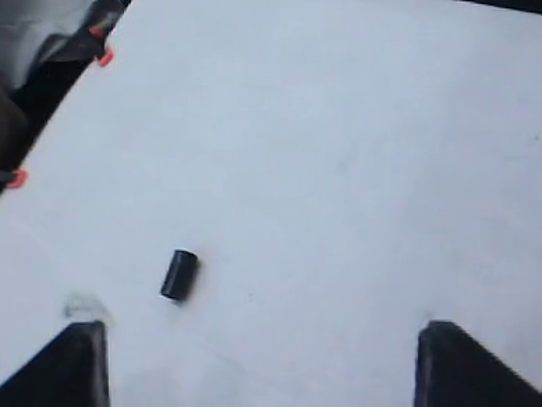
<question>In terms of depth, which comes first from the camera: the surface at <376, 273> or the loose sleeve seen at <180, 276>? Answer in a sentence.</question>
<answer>Of the surface at <376, 273> and the loose sleeve seen at <180, 276>, the one in front from the camera's view is the surface at <376, 273>.</answer>
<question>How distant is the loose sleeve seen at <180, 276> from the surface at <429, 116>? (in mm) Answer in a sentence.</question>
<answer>The distance separating the surface at <429, 116> and the loose sleeve seen at <180, 276> is roughly 212 mm.</answer>
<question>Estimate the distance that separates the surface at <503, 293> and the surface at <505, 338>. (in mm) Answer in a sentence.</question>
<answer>The direct distance between the surface at <503, 293> and the surface at <505, 338> works out to 26 mm.</answer>
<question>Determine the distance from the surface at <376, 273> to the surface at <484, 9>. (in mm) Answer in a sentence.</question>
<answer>The surface at <484, 9> lies at a distance from the surface at <376, 273> of about 204 mm.</answer>
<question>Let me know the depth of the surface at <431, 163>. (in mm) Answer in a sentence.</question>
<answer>Relative to the camera, the surface at <431, 163> sits at a depth of 444 mm.</answer>
